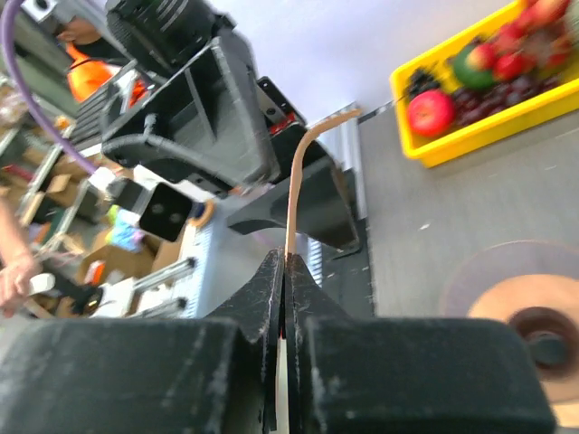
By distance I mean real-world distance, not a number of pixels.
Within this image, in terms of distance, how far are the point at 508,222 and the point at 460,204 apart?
0.078 meters

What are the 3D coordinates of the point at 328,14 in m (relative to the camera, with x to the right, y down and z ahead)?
(0.075, -0.400, 0.694)

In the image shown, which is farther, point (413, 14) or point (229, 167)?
point (413, 14)

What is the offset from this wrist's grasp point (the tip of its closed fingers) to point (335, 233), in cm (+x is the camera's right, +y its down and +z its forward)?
(3.1, -0.7, 8.1)

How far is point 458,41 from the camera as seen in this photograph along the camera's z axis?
652mm

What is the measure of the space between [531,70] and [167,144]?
0.563m

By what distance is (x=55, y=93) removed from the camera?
3.637m

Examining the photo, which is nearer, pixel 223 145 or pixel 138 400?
pixel 138 400

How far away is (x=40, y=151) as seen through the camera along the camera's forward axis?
347.3 cm

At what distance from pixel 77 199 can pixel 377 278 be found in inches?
138.68

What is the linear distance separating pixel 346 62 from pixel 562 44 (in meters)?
0.397

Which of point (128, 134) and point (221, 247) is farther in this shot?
point (221, 247)

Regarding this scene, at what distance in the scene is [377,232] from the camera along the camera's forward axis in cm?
62.9

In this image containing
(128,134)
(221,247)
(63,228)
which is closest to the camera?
(128,134)

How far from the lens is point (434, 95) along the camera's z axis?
59.8 centimetres

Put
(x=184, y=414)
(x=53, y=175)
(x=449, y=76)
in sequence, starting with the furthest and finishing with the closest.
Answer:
(x=53, y=175) > (x=449, y=76) > (x=184, y=414)

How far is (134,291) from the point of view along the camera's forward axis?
40.45 inches

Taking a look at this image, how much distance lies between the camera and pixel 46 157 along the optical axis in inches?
136.22

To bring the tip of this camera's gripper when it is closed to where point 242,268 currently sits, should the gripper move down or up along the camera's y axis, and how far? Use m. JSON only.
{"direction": "down", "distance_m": 0.103}

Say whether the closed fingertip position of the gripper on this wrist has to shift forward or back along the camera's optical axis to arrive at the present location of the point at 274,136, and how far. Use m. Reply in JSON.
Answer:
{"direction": "forward", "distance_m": 0.092}

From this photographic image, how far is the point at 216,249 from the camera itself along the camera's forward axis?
3.042ft

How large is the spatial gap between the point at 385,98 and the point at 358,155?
0.642ft

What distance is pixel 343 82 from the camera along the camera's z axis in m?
0.817

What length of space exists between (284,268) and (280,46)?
73.8 centimetres

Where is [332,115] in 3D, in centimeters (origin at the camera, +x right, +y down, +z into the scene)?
(10.5, -25.7, 89.6)

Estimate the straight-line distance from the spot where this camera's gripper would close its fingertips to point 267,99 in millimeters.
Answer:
123

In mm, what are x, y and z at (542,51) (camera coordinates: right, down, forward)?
(350, -231, 488)
